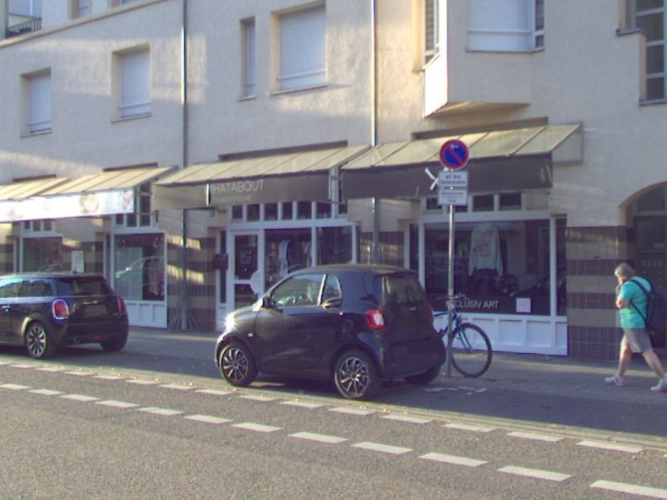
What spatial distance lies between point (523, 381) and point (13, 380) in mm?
6839

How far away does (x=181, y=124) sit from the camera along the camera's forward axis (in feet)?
61.3

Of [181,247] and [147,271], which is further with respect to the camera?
[147,271]

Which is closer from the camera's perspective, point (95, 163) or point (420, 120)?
point (420, 120)

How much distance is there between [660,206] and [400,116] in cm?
487

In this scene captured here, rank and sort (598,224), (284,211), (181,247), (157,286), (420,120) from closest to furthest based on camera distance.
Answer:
(598,224), (420,120), (284,211), (181,247), (157,286)

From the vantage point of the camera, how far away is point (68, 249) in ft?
69.4

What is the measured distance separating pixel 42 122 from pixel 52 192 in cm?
201

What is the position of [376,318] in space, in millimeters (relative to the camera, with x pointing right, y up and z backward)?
(495, -777, -9820)

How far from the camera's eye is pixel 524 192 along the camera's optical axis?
502 inches

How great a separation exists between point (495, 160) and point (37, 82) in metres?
14.8

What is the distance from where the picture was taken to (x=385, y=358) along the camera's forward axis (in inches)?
376

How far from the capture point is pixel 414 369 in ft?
33.5

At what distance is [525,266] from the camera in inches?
810

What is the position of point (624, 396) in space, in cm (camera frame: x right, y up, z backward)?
(348, -171, -1017)

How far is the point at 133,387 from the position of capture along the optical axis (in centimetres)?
1107

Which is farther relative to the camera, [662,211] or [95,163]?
[95,163]

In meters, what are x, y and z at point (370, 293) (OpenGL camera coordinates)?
(0.43, -0.49, -9.89)

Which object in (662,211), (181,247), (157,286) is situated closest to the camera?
(662,211)

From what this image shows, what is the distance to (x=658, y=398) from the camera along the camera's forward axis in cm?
992

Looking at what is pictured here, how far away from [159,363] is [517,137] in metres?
6.83

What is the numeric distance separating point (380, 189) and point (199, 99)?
20.7ft

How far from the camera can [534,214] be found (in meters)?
13.7
